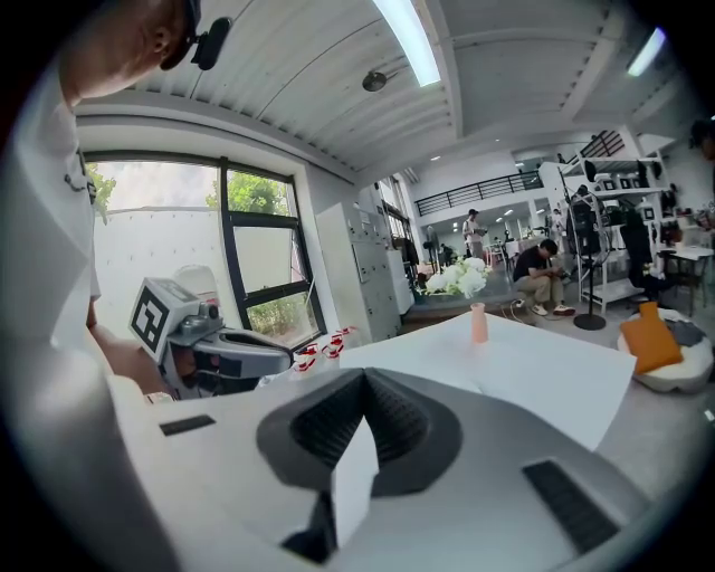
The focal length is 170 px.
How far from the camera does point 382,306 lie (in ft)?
6.930

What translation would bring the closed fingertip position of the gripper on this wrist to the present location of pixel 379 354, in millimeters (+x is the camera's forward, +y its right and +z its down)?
(527, 73, 229)

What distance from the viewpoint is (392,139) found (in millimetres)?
2071

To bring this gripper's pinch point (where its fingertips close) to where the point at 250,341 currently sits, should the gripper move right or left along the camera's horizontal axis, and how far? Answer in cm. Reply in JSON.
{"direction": "left", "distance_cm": 12.9}

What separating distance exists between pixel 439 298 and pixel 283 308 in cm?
270.4

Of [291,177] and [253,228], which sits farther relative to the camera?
[291,177]

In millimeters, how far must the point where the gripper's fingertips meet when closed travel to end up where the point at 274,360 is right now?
101

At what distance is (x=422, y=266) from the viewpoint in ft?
13.675

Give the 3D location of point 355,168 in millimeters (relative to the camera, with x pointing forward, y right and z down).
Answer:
(2713, -122, -2098)

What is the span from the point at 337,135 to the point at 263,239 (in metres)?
1.697

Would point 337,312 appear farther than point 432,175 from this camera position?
No

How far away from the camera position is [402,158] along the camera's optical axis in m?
2.328

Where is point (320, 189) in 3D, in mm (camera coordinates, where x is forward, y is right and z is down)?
(2100, -582, -1292)

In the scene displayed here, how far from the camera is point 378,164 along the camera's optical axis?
257.9 centimetres

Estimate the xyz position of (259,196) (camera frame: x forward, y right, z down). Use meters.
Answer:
(1.713, -1.237, -1.054)

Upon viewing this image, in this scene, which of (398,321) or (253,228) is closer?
(253,228)

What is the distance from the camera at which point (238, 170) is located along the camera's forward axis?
1.430 metres

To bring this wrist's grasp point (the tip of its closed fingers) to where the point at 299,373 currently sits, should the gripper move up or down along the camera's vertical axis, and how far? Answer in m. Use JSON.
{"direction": "down", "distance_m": 0.634}

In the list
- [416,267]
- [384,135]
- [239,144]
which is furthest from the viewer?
[416,267]

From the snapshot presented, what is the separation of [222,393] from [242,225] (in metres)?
1.829

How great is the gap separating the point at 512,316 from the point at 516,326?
1.816m

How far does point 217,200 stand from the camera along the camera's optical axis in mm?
1258

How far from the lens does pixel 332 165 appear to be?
2.266 metres

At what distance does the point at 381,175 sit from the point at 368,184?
0.981ft

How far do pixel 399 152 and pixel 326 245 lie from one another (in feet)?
6.606

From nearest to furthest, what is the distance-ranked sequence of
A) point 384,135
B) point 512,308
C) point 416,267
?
1. point 512,308
2. point 384,135
3. point 416,267

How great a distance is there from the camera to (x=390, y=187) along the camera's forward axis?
14.342 ft
